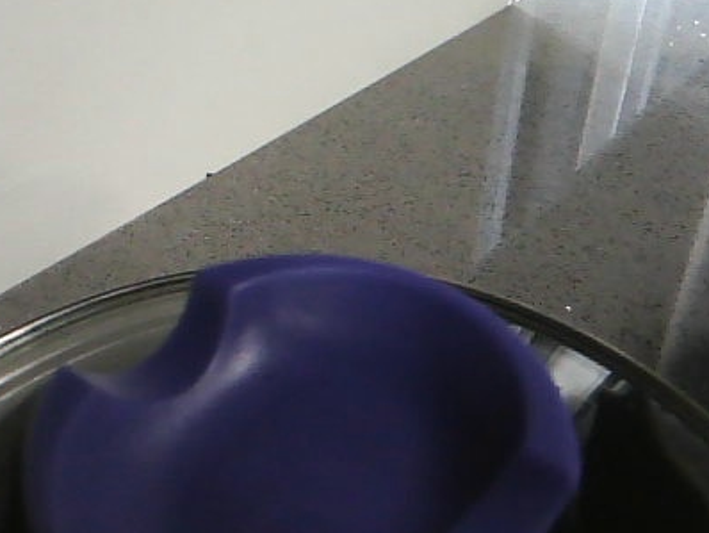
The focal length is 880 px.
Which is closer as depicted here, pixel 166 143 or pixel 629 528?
pixel 629 528

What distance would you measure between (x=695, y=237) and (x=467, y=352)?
41.6cm

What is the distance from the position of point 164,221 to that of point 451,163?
0.176 meters

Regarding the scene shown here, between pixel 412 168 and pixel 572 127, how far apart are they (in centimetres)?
12.2

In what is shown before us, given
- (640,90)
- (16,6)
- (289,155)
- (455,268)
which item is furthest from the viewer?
(640,90)

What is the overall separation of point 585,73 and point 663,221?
184mm

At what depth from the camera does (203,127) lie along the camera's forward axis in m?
0.477

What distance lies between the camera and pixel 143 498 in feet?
0.278

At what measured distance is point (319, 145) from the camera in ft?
1.755

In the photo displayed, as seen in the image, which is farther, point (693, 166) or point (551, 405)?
point (693, 166)

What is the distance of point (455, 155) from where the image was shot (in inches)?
20.97

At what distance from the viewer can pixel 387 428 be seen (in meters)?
0.096

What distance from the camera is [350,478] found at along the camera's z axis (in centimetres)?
9.1

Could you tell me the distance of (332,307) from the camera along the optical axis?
0.104 metres

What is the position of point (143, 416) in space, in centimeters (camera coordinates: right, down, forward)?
(-2.2, 1.5, 9.2)

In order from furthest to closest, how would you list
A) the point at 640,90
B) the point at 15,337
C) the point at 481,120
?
1. the point at 640,90
2. the point at 481,120
3. the point at 15,337

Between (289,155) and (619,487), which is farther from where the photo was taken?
(289,155)

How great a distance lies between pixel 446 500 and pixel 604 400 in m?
0.021

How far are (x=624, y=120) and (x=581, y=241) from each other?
149 mm

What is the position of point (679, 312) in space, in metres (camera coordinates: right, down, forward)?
(0.155, 0.022, 0.426)

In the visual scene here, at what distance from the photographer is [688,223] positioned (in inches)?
19.20

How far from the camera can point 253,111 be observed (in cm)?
50.7

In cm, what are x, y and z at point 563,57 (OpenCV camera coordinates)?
(15.7, -15.6, 65.1)
